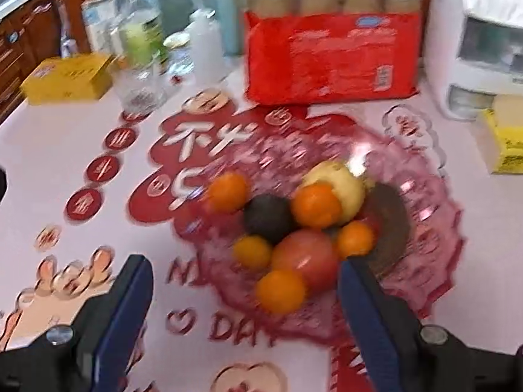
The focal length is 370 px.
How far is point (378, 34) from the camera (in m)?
0.507
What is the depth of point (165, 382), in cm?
29.7
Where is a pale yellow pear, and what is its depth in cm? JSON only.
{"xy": [343, 183], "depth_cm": 37.7}
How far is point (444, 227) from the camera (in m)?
0.333
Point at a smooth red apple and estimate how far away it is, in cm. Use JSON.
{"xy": [304, 259], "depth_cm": 32.1}
